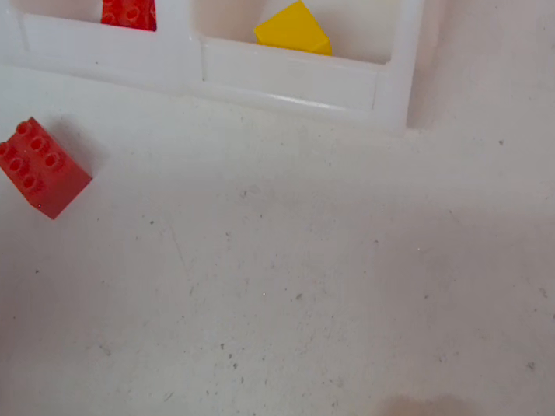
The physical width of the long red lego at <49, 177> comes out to 3.2cm.
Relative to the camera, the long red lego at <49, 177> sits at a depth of 29.4cm.
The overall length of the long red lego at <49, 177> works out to 5.1cm.
